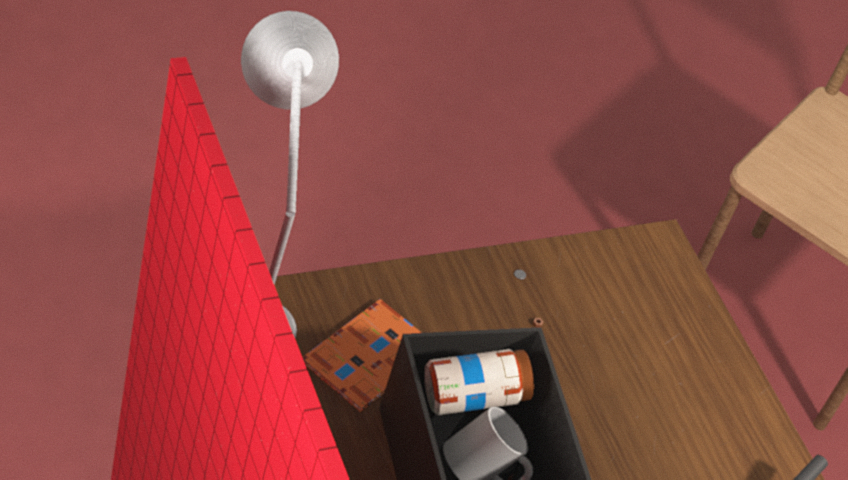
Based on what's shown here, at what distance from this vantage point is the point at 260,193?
3911mm

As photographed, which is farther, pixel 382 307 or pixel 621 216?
pixel 621 216

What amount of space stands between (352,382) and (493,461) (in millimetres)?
274

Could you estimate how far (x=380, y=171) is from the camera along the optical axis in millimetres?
4032

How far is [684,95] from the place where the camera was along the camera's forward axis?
4.424 meters

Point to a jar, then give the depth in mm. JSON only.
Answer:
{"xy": [478, 381], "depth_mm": 2374}

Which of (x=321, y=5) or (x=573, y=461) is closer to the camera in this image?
(x=573, y=461)

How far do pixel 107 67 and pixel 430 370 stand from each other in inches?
75.68

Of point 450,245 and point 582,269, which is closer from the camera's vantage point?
point 582,269

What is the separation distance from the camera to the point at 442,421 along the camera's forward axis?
250.4cm

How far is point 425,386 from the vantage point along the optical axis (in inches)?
99.34

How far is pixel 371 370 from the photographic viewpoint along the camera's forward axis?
2.580 m

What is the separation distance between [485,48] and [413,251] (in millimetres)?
718

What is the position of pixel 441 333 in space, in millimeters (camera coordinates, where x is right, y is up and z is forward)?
(24, -127, 2441)

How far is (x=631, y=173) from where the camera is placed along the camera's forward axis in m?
4.198

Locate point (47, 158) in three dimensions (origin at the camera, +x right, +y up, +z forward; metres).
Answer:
(-0.805, 0.174, 3.849)

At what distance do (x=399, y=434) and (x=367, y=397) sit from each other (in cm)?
11.1

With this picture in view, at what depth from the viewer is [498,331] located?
2465 mm
